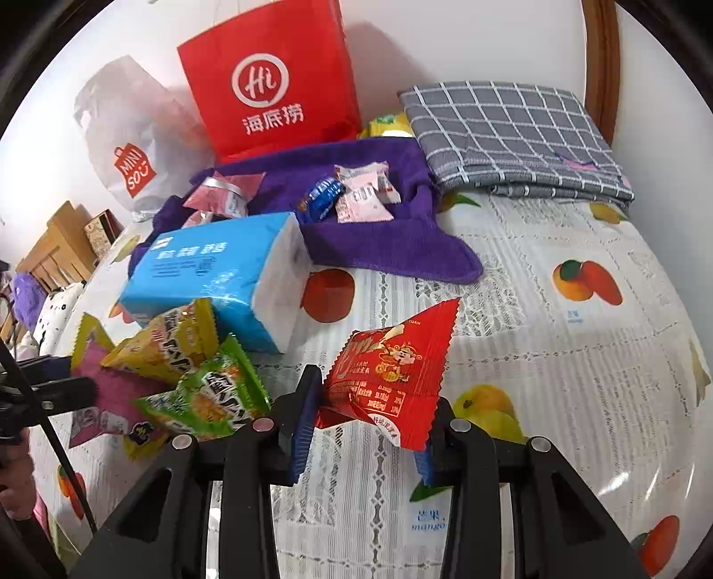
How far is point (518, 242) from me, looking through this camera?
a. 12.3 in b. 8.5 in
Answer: b
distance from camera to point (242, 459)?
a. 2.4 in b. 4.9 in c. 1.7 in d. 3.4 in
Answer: a
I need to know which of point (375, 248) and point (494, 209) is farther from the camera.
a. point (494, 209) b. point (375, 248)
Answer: a
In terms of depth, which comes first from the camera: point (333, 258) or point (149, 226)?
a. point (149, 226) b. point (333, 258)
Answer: b
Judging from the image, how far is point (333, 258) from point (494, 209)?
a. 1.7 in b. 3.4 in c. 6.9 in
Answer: c
